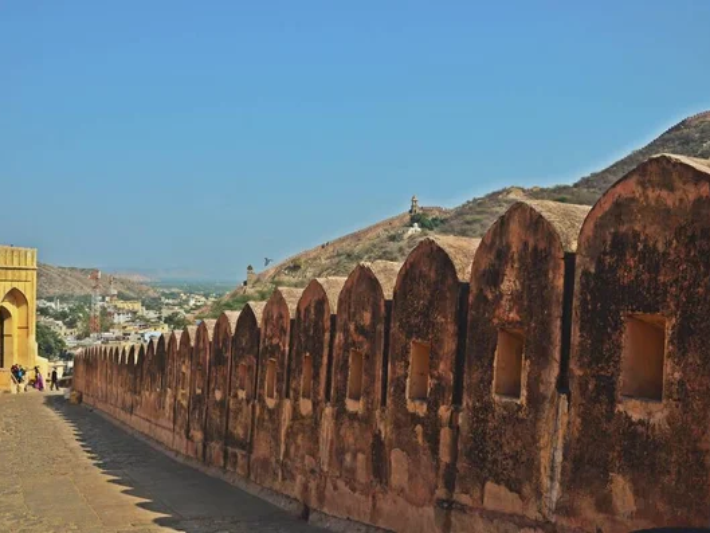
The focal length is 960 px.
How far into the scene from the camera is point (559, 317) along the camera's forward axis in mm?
6142

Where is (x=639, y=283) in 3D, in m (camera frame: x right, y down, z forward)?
(1.63, 0.10, 5.47)

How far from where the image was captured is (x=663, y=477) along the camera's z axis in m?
5.12

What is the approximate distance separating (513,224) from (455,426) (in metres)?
1.63

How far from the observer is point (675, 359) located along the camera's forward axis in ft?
16.9

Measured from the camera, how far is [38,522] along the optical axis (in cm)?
979

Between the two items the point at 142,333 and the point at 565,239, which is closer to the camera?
the point at 565,239

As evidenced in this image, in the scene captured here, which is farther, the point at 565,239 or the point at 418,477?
the point at 418,477

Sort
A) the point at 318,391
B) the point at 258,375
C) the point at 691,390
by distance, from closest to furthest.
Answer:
the point at 691,390
the point at 318,391
the point at 258,375

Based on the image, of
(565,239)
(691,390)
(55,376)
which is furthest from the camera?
(55,376)

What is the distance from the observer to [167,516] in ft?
33.1

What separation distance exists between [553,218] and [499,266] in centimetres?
61

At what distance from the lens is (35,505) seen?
35.9ft

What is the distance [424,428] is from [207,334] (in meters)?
6.68

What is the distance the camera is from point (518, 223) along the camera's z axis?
656cm

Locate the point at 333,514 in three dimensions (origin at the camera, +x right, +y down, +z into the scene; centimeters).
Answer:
(-20, 237, 913)

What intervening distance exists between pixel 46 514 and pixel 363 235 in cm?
6528

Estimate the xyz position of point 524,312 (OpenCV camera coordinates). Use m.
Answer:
(1.15, 0.31, 6.47)

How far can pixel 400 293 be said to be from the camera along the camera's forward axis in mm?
8092

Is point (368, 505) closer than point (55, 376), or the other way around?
point (368, 505)

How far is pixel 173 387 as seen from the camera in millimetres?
15741

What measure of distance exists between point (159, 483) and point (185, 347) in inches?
119

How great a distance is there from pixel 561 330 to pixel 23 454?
41.8 feet
